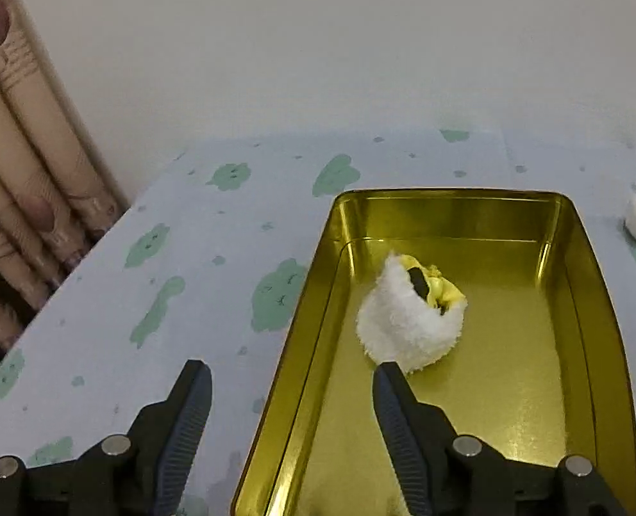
Distance of the spot at pixel (460, 123) from the lens? (in inches)
16.2 in.
Give the depth of the spot at pixel (27, 64) relative to the camera. (in inches)
The camera is 18.5 in from the spot at pixel (27, 64).
Camera-to-spot at pixel (36, 374) range? (in inches)
It's 10.7 in away.
What depth would a depth sensor at the camera report for the spot at pixel (222, 291)? (in inches)
Roughly 12.1 in.
Please compare the spot at pixel (22, 239) and the spot at pixel (545, 13) and say which is nearer to the camera.
It looks like the spot at pixel (545, 13) is nearer.
